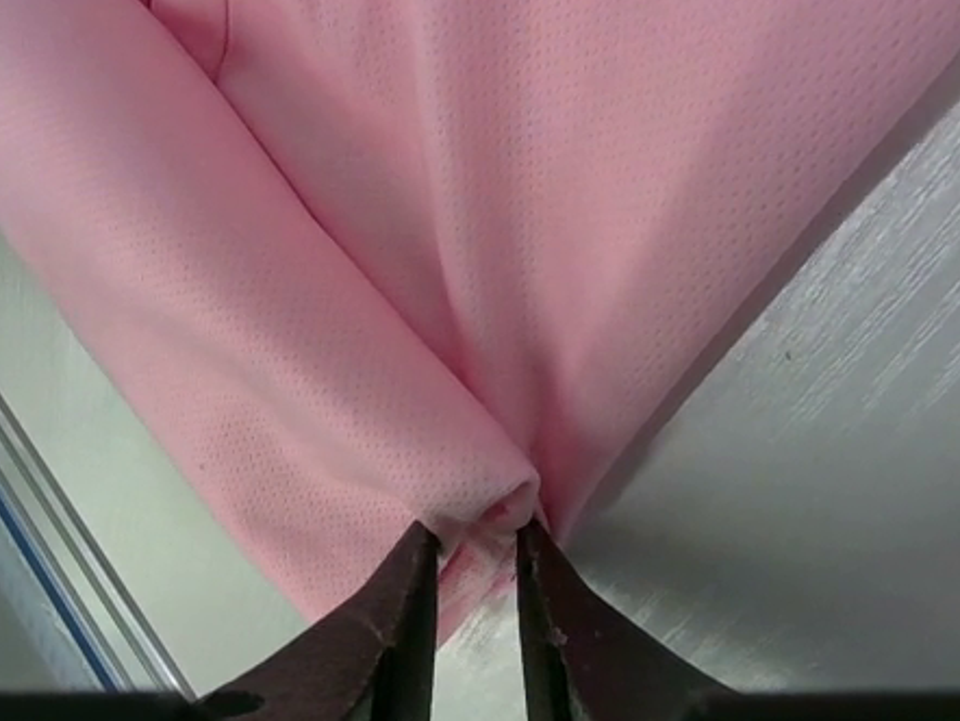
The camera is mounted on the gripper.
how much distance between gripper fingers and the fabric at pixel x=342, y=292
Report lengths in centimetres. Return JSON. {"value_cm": 5.0}
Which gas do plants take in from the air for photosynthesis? Carbon dioxide
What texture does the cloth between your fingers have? Rows of tiny holes or dimples
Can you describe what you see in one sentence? My dark gripper fingers are at a bunched-up part of a pink cloth lying on a pale, whitish-grey surface.
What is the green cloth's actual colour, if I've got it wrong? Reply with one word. Pink
